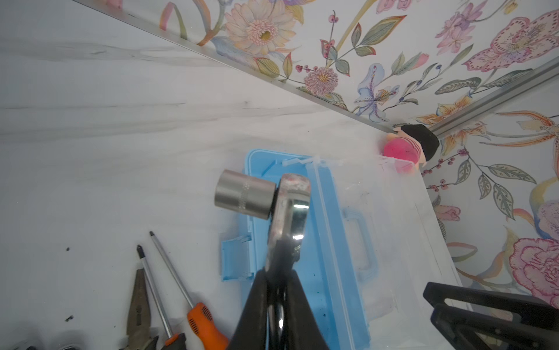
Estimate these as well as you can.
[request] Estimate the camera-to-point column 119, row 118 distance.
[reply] approximately 28.0 cm
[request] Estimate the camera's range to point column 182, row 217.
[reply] approximately 27.1 cm
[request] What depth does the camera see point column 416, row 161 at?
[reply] approximately 52.3 cm
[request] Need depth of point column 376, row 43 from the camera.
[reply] approximately 43.0 cm
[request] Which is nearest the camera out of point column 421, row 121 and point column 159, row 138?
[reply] point column 159, row 138
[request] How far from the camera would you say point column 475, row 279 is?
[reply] approximately 54.0 cm
